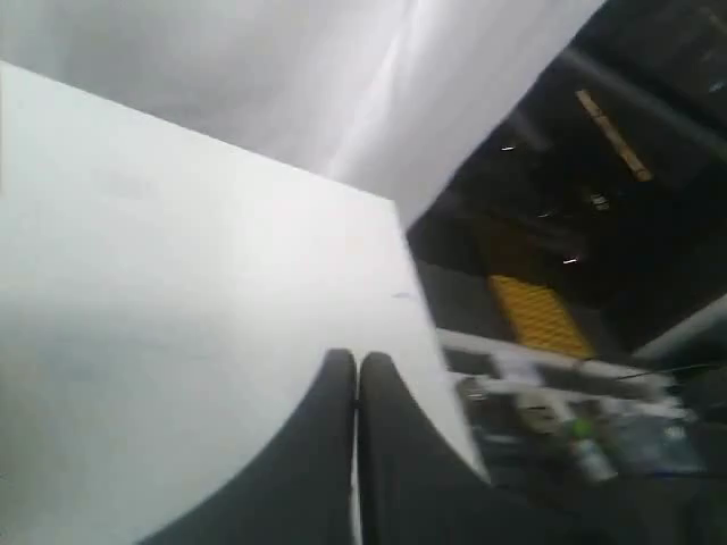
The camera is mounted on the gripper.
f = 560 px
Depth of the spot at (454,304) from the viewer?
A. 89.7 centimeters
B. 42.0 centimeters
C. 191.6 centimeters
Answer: C
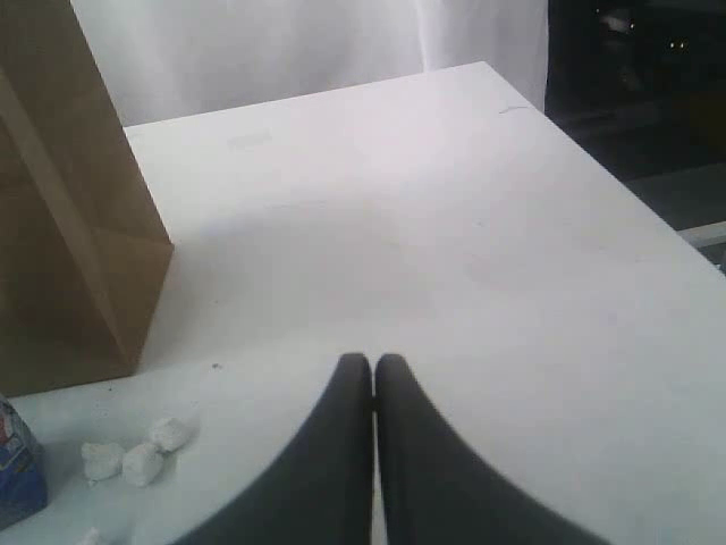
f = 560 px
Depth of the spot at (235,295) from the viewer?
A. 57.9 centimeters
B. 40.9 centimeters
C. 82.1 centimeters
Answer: B
